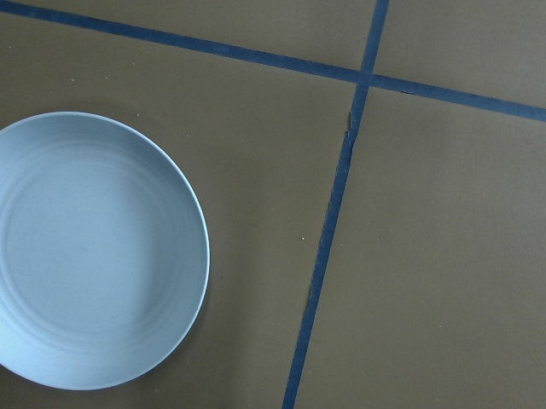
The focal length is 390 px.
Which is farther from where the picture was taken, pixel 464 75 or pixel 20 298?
pixel 20 298

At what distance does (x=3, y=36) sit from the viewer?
0.339 meters

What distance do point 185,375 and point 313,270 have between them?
148mm

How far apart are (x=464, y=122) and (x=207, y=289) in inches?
10.08

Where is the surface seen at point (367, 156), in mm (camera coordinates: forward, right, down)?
(327, 77, -39)

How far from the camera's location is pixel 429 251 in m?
0.330

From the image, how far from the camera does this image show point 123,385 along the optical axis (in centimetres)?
35.4

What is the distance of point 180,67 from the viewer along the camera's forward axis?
1.087 feet

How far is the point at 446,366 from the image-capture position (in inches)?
13.19

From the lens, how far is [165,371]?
351 millimetres

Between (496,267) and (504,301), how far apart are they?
30mm

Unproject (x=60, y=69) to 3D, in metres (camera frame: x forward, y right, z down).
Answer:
(0.338, -0.183, -0.115)

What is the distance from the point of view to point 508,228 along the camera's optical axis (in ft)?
1.065

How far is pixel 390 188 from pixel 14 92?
1.092 ft

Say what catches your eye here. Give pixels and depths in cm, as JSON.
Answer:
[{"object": "blue plate", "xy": [95, 256], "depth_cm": 34.1}]

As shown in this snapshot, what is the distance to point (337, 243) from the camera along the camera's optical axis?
33.4cm
